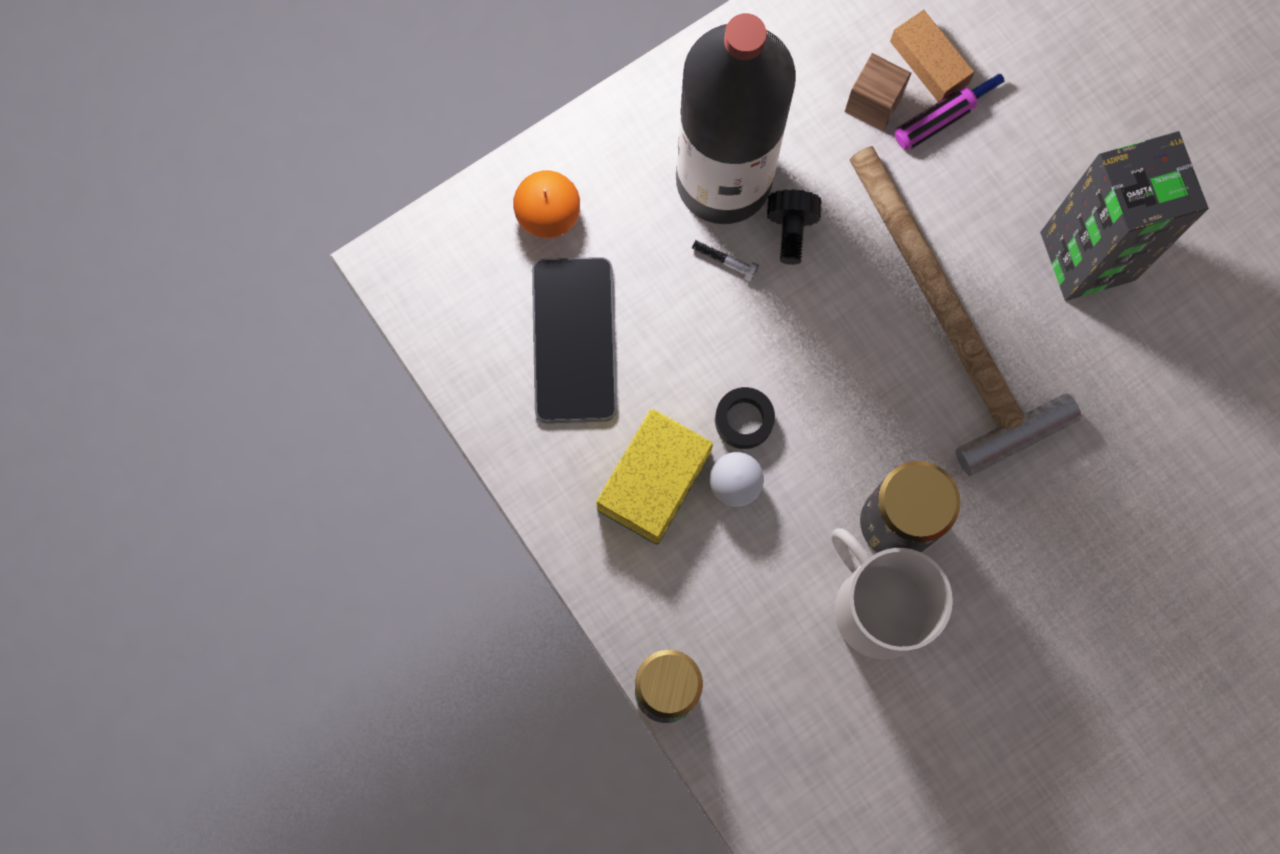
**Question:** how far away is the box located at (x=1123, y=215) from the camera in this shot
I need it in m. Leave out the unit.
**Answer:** 1.33

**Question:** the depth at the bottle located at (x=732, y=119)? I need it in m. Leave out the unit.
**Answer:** 1.31

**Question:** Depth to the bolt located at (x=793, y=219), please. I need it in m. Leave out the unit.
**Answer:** 1.51

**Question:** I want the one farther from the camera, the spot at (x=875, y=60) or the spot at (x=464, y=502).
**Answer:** spot at (x=464, y=502)

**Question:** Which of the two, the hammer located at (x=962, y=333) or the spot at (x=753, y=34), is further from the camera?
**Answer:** hammer located at (x=962, y=333)

